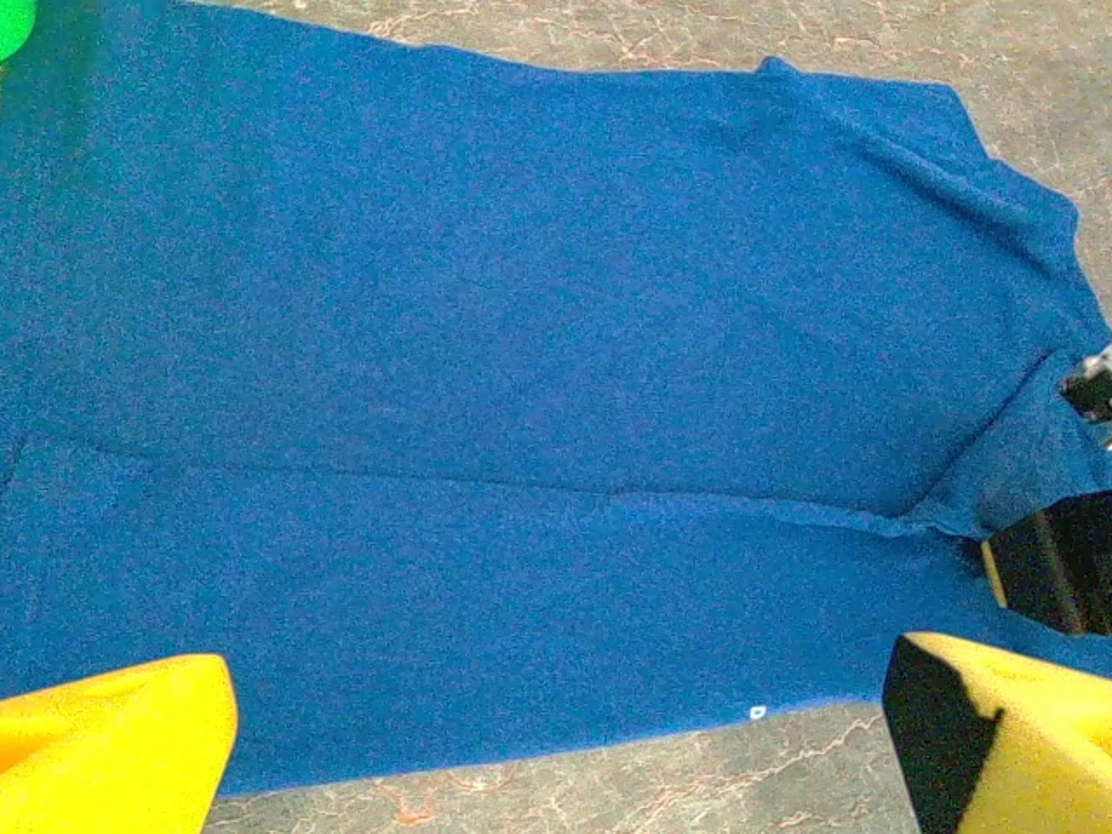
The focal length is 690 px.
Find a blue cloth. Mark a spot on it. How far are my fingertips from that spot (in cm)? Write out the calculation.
Where the fingertips would meet: pixel (556, 671), depth ≈ 9.4 cm
Blue cloth: pixel (530, 409), depth ≈ 32.6 cm
Ahead = object depth - fingertip depth = 32.6 - 9.4 = 23.2 cm
Right of the fingertips ≈ -0.9 cm
Down from the fingertips ≈ -3.9 cm
Total distance = √(ahead² + right² + down²) = √(23.2² + (-0.9)² + (-3.9)²) = 23.5 cm
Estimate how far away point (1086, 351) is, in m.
0.452
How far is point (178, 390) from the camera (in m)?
0.280
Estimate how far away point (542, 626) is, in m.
0.300
